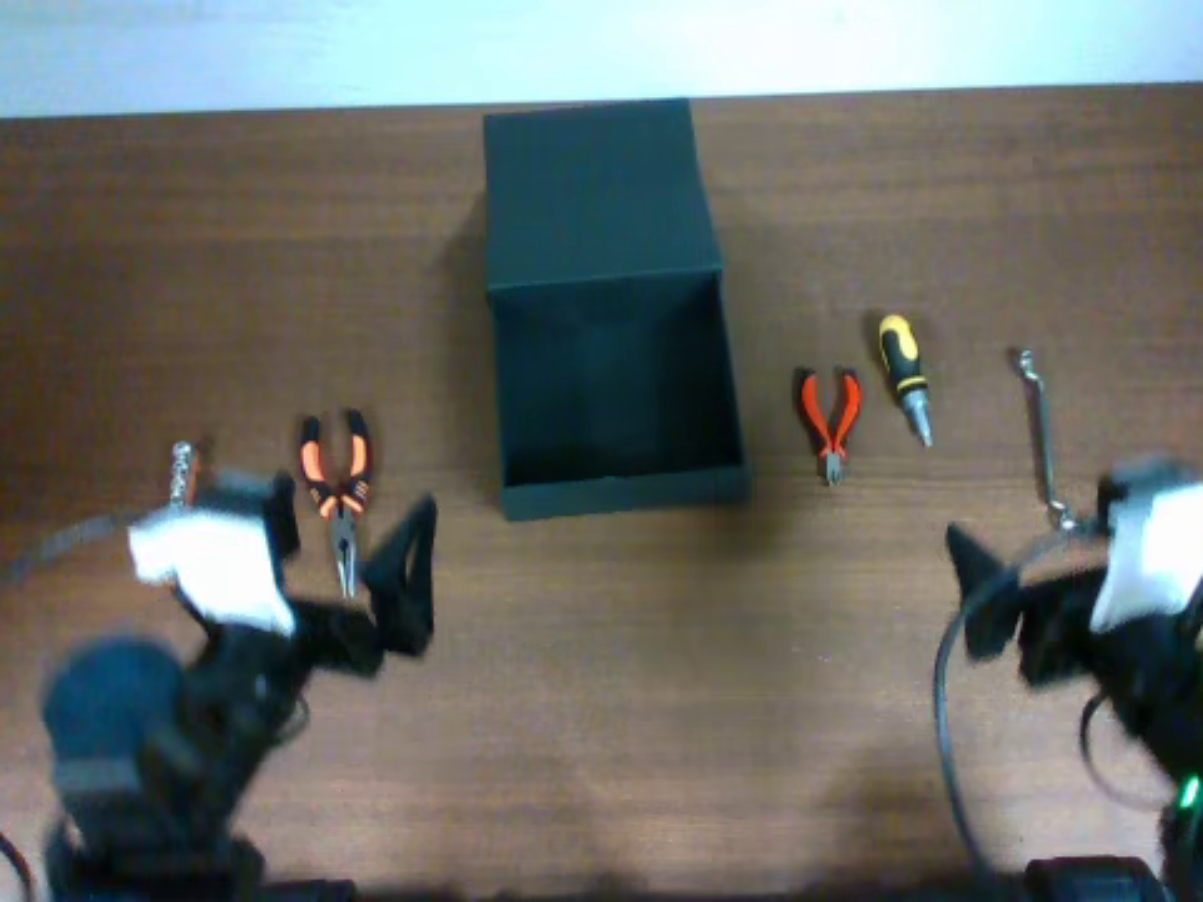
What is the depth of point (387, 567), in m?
0.579
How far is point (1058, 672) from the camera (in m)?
0.625
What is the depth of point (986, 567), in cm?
62.2
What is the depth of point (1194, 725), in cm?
54.6
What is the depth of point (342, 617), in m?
0.575
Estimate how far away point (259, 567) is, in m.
0.594
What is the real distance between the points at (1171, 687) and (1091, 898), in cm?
19.7
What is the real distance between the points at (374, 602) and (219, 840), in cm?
13.4
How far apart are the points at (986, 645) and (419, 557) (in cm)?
31.4
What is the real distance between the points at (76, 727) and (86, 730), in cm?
0.5
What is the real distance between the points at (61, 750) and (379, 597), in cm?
16.8
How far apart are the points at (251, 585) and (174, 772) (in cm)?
11.6
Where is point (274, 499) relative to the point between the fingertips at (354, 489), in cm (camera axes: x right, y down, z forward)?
-5.0, 0.6, 1.1
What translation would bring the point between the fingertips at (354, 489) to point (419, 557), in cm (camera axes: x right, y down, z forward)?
4.3, 3.6, -3.0
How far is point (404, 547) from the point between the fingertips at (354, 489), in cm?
7.7
